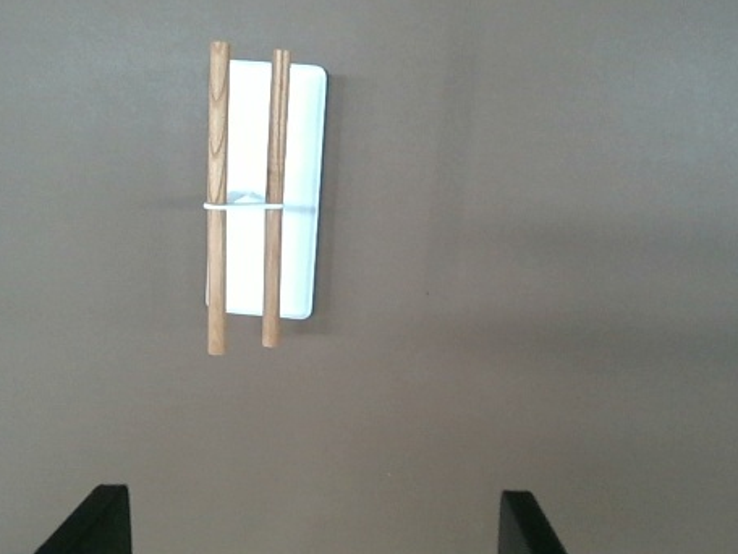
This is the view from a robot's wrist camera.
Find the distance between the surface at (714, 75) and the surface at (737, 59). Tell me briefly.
Best guess: 2.3 cm.
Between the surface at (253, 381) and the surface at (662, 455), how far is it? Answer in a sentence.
I'd say 42.9 cm.
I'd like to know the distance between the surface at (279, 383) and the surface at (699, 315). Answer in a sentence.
The distance is about 42.3 cm.
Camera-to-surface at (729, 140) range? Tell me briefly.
Maybe 58.1 cm.
